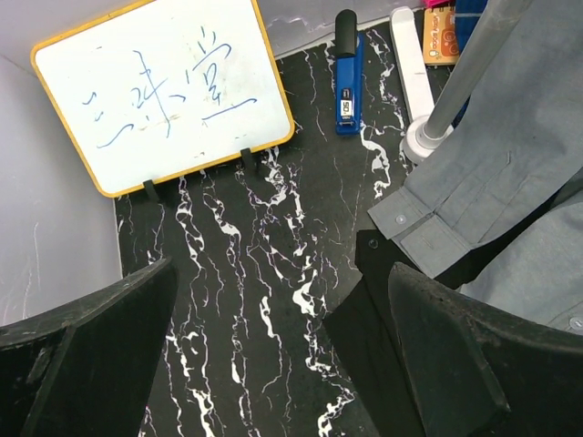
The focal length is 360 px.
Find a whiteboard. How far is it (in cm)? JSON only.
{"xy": [165, 86], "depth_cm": 45.5}
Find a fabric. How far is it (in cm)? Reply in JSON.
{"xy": [513, 150], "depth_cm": 34.1}
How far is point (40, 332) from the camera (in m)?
0.07
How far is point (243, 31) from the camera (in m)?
0.43
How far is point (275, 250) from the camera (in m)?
0.47
